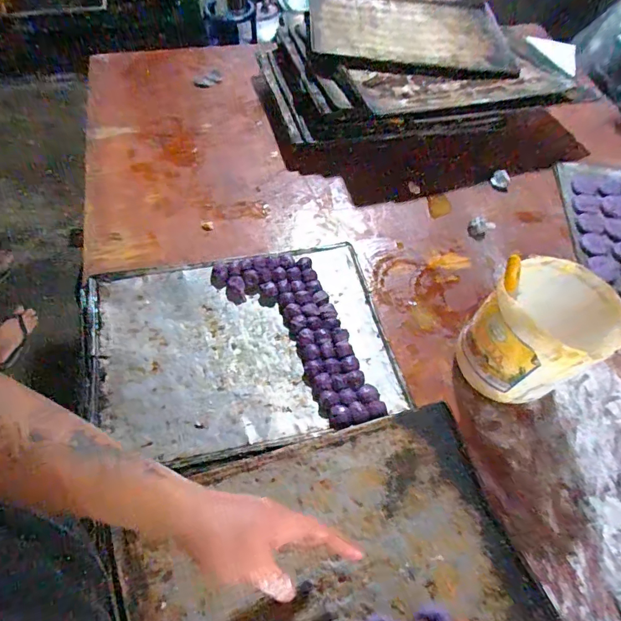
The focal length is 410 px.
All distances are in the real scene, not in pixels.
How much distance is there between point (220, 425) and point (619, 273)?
73.4 cm

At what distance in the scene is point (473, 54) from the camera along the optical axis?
3.265 feet

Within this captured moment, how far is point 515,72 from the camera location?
0.898m

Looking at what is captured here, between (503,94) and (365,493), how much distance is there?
81.7 centimetres

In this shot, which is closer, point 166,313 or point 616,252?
point 166,313

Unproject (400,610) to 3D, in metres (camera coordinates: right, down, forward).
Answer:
(0.097, 0.324, 0.434)

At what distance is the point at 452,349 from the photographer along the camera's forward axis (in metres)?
0.676

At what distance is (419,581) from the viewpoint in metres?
0.454

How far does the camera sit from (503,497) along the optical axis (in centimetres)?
52.3

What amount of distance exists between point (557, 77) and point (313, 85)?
50.8 centimetres

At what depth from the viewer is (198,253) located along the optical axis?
28.76 inches

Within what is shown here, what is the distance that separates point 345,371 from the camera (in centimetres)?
61.0

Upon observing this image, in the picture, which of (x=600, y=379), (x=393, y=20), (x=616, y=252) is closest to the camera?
(x=600, y=379)

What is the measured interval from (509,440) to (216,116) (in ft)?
2.828

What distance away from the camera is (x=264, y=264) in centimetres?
69.8

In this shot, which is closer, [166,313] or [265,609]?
[265,609]

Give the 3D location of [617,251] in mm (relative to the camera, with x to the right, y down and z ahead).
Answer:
(567, -107, 806)

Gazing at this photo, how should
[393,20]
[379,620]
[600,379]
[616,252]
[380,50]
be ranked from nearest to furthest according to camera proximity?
[379,620], [600,379], [616,252], [380,50], [393,20]

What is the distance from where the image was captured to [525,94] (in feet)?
2.871

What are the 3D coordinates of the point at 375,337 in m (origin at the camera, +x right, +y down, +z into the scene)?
(0.101, 0.043, 0.656)

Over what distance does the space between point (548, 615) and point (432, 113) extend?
0.804 metres

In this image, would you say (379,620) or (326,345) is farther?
(326,345)

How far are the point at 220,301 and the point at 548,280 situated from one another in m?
0.469
